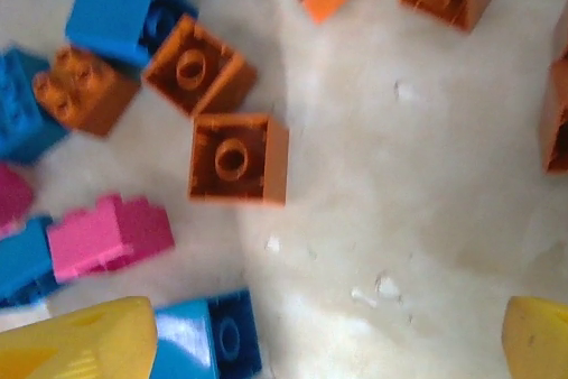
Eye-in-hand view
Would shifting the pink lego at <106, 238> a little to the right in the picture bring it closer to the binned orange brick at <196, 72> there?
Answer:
yes
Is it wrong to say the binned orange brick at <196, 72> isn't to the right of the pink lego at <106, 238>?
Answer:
yes
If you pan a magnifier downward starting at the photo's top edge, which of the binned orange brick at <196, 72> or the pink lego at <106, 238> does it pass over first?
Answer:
the binned orange brick
